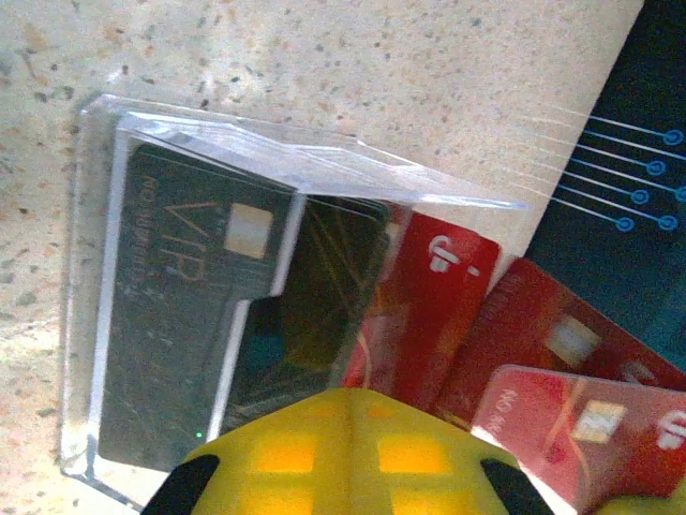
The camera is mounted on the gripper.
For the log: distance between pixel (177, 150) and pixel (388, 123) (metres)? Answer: 0.107
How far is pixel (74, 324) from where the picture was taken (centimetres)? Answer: 10.2
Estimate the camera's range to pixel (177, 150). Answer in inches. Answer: 3.3
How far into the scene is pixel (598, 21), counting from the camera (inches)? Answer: 13.9
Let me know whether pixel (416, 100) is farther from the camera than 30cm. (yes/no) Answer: no
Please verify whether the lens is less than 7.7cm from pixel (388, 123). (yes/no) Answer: no
